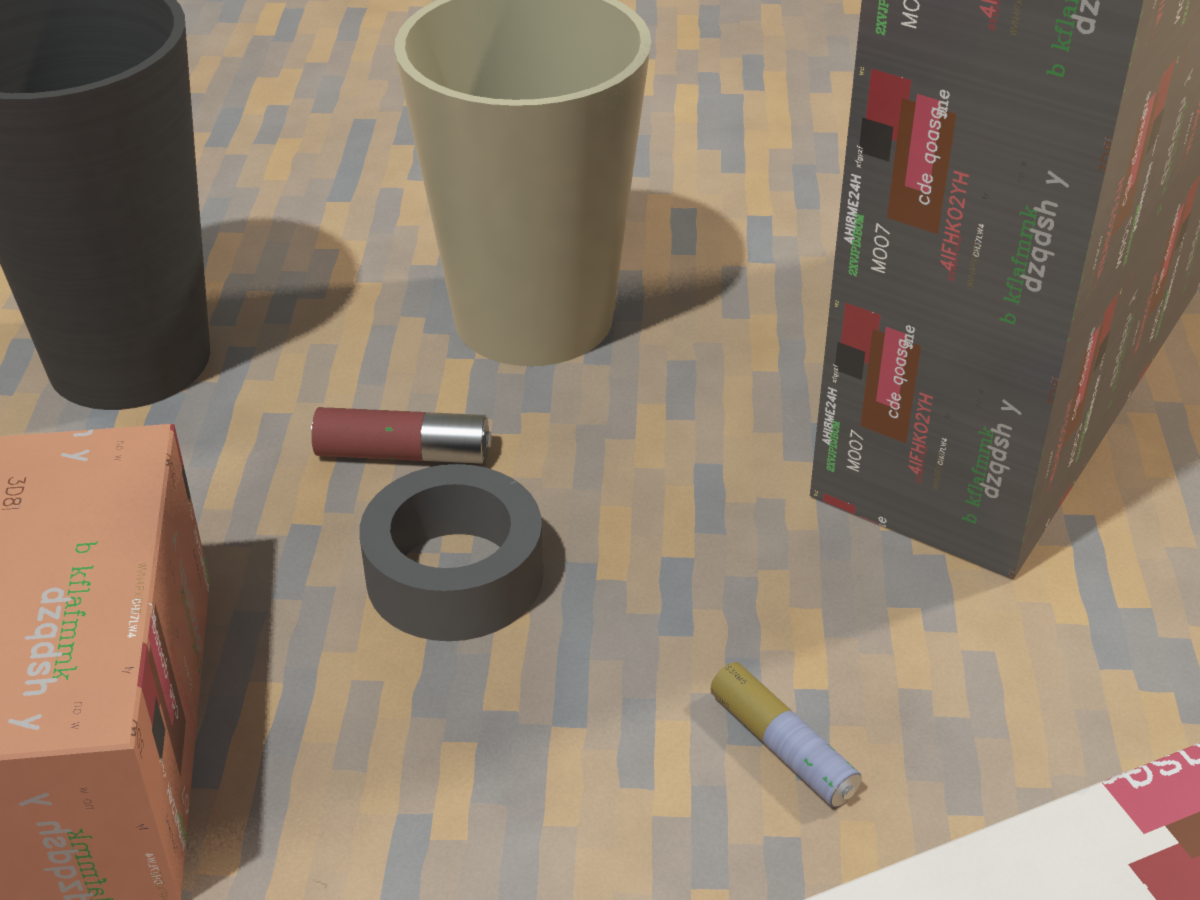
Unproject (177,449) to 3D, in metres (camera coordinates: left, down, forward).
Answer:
(0.106, 0.000, 0.422)

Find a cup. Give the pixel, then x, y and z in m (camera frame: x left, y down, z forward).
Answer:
(527, 163), at (0.020, -0.080, 0.469)

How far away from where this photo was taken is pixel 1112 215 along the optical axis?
395 millimetres

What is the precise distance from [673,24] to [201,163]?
0.206 m

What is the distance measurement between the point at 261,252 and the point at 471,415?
0.427 feet

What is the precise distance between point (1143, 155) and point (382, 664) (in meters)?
0.226

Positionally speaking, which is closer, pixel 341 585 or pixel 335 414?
pixel 341 585

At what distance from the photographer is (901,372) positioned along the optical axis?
1.430 ft

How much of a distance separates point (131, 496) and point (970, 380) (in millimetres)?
208

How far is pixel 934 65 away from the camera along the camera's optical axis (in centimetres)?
37.9

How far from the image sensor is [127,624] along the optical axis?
1.209 ft

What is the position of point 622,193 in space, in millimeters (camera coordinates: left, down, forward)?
(-7, -76, 499)

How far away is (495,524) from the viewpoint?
46.3 cm

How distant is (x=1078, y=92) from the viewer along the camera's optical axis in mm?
364

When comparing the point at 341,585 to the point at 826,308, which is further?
the point at 826,308

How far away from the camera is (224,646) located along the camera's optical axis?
440 mm

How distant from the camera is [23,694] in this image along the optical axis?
0.354 m

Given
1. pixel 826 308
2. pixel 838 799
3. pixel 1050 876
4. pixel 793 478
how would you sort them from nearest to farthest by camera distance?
pixel 1050 876 → pixel 838 799 → pixel 793 478 → pixel 826 308
